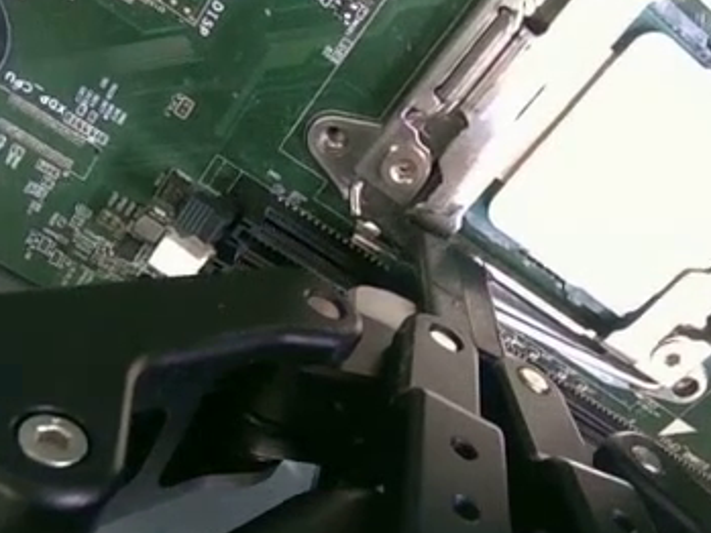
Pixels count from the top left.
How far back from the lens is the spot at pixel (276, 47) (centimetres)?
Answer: approx. 14.5 cm
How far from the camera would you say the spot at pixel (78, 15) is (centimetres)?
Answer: approx. 14.3 cm
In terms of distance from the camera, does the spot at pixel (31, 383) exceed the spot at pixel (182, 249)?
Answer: no
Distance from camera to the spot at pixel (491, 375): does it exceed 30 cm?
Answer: no
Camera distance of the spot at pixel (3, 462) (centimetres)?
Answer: approx. 6.6 cm
